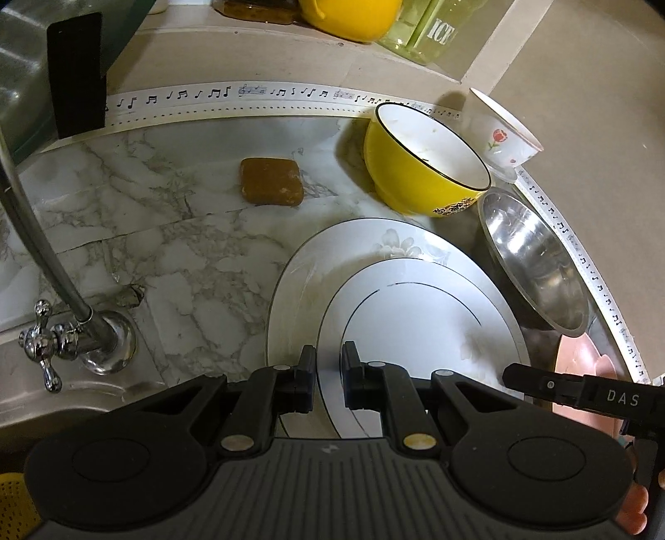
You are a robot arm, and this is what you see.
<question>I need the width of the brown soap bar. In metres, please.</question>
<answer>0.051 m</answer>
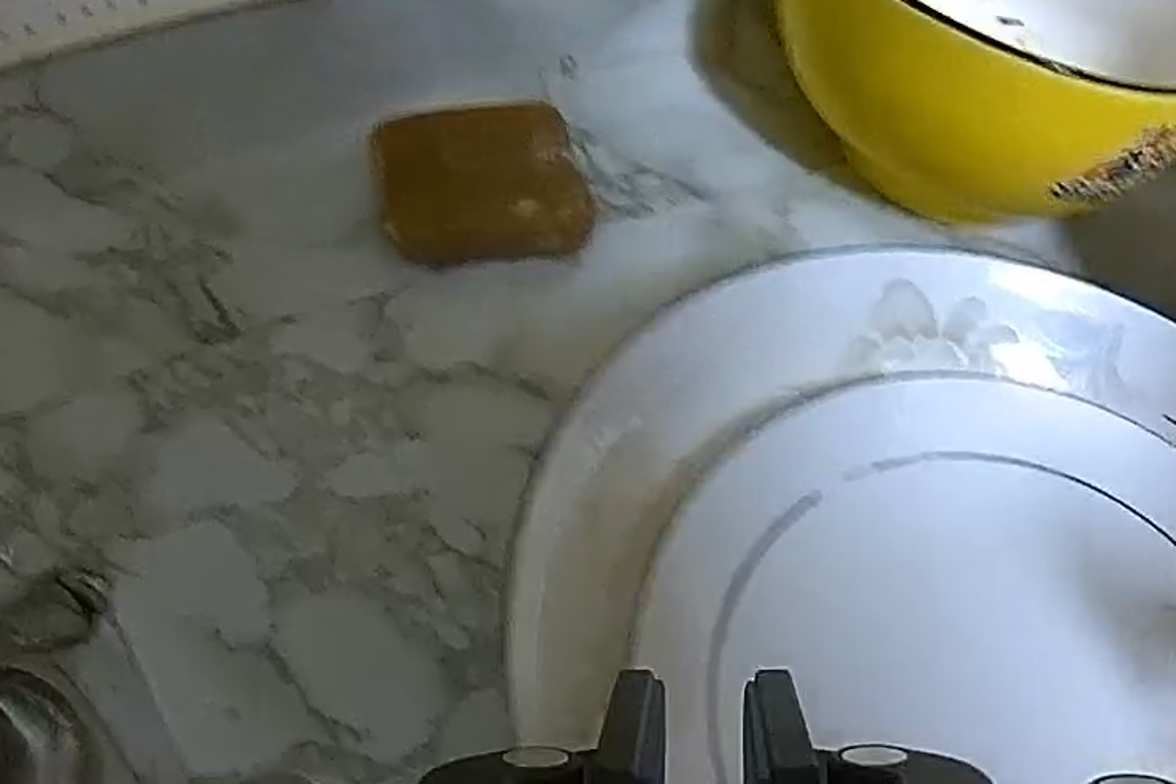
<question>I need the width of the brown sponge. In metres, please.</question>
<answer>0.051 m</answer>
